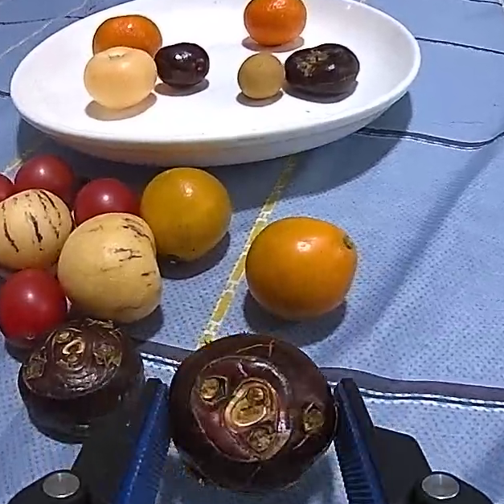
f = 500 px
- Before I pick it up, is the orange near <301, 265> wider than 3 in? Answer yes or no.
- no
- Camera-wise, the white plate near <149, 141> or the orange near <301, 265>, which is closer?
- The orange is closer to the camera.
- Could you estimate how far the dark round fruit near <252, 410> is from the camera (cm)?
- Roughly 11.0 cm.
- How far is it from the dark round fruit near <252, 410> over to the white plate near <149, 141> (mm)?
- It comes to 134 mm.
